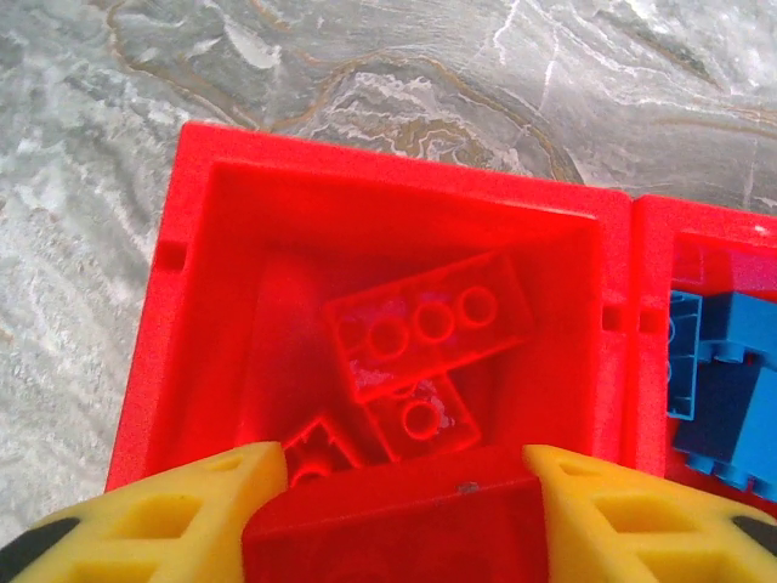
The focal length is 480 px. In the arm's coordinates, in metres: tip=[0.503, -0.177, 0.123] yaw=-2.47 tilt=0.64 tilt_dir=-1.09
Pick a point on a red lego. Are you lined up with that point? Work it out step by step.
Red lego: pixel (389, 539)
Where the gripper would land if it went straight down: (401, 471)
Error right in the picture ≈ -0.004 m
Error up in the picture ≈ -0.007 m
Picture right, in the arm's axes = (cos(yaw), sin(yaw)) = (cos(-2.47), sin(-2.47)) = (-0.783, -0.622)
Picture up, in the arm's axes = (-sin(yaw), cos(yaw)) = (0.622, -0.783)
Move = error right × picture right + error up × picture up = -0.004 × (-0.783, -0.622) + (-0.007) × (0.622, -0.783) = (-0.001, 0.008) m
Goal = tip + move = (0.503, -0.177) + (-0.001, 0.008) = (0.502, -0.169) m
Length of the move = √((-0.001)² + 0.008²) = 0.008 m
Lined up (within 0.02 m)? 0.008 < 0.02, so yes
